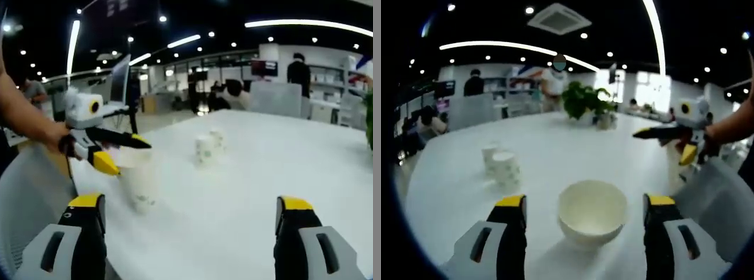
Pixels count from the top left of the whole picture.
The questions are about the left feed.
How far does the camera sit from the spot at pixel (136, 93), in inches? Approx. 216.9in
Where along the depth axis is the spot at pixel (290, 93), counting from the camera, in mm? Approx. 891mm
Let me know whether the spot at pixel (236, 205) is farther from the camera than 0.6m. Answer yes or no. No
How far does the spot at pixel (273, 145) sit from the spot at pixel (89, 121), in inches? Approx. 22.7in
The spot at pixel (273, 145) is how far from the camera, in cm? Approx. 50.1cm
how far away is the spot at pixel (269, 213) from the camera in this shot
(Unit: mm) Approx. 223mm
